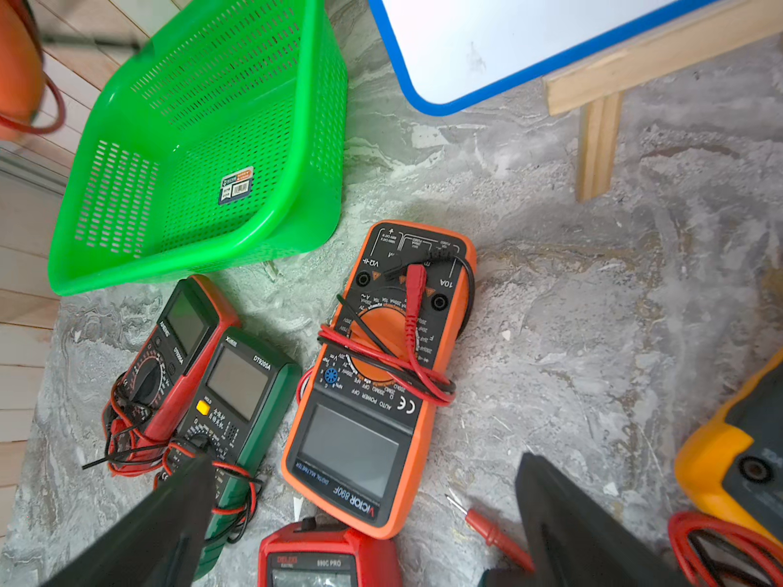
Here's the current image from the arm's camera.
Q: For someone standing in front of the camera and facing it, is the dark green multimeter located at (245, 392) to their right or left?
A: Right
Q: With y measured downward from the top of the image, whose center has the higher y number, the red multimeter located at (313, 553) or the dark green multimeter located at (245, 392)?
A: The red multimeter
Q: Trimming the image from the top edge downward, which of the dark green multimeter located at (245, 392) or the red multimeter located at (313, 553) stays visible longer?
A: The red multimeter
